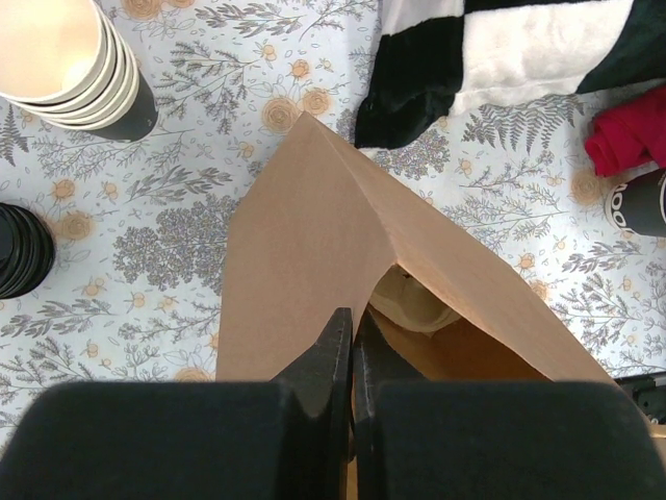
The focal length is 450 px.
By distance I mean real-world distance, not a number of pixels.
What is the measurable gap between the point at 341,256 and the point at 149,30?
439 mm

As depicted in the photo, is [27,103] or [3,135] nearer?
[27,103]

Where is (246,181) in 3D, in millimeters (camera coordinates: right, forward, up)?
(-92, 486, 73)

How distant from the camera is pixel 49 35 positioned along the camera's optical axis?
0.304m

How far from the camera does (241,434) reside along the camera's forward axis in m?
0.032

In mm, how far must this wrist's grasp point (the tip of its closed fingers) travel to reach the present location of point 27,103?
290

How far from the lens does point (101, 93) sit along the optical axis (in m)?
0.338

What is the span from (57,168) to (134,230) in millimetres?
98

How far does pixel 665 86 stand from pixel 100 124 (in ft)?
1.920

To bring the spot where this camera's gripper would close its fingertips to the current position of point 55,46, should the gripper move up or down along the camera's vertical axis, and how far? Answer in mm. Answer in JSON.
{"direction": "up", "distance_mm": 154}

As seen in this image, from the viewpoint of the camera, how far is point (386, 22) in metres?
0.470

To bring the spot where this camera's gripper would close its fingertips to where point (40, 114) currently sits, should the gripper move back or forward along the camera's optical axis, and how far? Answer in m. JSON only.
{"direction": "forward", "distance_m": 0.180}

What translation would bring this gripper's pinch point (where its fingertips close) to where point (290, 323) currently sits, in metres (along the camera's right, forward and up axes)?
(-0.024, 0.031, -0.009)

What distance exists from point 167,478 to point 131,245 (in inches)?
19.31

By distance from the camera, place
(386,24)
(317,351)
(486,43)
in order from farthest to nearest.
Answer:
1. (386,24)
2. (486,43)
3. (317,351)

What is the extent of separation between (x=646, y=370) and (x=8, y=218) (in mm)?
709

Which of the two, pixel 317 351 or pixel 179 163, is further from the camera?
pixel 179 163

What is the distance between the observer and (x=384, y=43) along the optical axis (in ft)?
1.520

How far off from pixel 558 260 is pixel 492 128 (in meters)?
0.174

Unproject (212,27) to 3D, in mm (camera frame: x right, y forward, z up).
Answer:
(-126, 483, 235)

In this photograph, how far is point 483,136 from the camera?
50.5cm

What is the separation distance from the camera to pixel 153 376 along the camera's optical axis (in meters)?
0.481

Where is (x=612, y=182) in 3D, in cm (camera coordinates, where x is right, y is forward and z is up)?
(33.8, 51.7, 8.1)

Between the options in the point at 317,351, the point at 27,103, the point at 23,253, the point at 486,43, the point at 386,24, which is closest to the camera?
the point at 317,351

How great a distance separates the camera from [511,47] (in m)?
0.385

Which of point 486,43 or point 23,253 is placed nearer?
point 486,43

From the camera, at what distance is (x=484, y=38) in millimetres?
375
